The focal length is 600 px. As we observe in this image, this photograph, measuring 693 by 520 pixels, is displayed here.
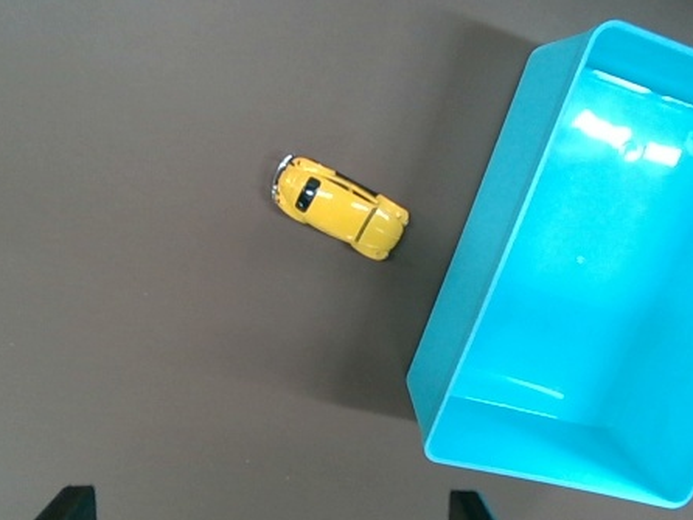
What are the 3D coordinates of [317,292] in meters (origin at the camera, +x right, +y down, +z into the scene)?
(-0.024, 0.028, 0.503)

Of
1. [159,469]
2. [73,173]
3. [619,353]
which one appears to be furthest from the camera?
[619,353]

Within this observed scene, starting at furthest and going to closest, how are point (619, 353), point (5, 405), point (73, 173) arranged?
point (619, 353), point (5, 405), point (73, 173)

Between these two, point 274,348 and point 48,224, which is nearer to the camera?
point 48,224

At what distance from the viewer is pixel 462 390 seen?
55.0 centimetres

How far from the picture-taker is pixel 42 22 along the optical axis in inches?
16.29

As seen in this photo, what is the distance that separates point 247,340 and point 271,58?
227mm

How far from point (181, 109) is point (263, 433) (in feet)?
0.94

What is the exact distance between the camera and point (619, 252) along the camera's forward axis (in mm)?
534

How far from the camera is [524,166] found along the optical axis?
418 millimetres

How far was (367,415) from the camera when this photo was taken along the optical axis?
1.782 feet

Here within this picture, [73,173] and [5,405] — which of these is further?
[5,405]

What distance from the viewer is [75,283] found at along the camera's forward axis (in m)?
0.47

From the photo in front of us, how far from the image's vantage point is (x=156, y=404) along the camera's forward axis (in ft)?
1.67

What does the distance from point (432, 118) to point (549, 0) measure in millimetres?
121

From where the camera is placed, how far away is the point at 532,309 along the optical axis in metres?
0.54

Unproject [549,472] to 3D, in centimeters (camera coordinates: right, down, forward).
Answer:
(16.0, 16.9, 47.5)

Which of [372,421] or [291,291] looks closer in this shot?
[291,291]

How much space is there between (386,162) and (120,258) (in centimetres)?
22.4

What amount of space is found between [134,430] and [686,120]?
534 millimetres

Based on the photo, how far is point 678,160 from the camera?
517 millimetres

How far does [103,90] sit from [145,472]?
32.8cm

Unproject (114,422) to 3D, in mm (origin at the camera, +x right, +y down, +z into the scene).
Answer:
(-202, 142, 506)
